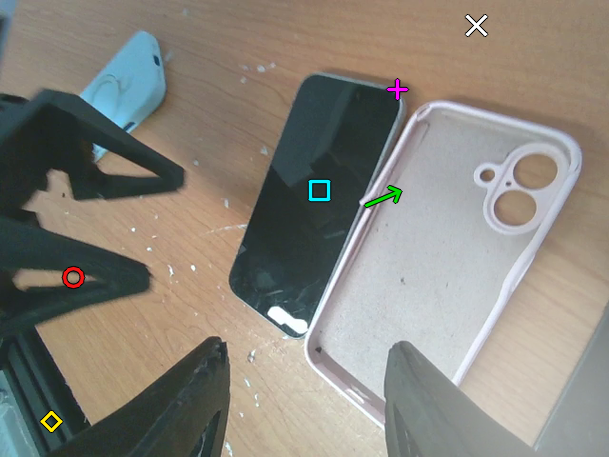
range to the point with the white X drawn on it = 18.0 centimeters.
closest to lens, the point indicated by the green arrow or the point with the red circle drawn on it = The point indicated by the green arrow.
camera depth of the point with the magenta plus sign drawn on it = 20.0 centimeters.
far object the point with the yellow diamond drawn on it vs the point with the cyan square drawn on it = The point with the yellow diamond drawn on it.
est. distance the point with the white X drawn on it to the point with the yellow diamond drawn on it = 47.8 centimeters.
